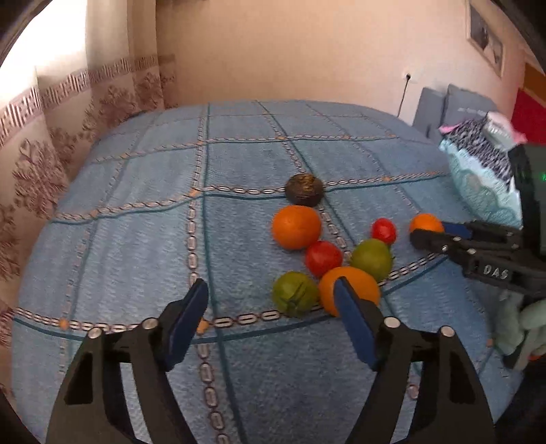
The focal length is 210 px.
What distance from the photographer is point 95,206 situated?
18.4cm

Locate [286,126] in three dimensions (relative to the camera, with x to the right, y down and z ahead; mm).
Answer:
(28, -178, 350)

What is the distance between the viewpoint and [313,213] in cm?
16.4

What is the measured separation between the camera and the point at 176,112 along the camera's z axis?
0.409 meters

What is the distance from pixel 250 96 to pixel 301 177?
1.070 m

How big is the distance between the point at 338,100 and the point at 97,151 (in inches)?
51.28

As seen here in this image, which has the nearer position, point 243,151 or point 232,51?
point 243,151

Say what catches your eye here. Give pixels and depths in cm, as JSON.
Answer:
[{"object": "dark shrivelled fruit", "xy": [304, 190], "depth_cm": 19.9}, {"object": "green tomato", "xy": [294, 297], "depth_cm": 11.9}]

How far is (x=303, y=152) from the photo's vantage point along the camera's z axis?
287mm

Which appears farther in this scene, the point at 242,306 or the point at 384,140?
the point at 384,140

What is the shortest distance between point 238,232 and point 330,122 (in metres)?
0.343

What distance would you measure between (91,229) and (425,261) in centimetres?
34.7

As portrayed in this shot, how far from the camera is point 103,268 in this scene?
5.36 inches

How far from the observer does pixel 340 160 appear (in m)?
0.282

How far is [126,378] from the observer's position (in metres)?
0.083

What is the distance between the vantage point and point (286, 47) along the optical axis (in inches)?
32.78

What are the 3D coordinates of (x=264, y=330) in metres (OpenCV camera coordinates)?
(-0.004, 0.067, 0.124)

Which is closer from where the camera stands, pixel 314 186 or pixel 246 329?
pixel 246 329
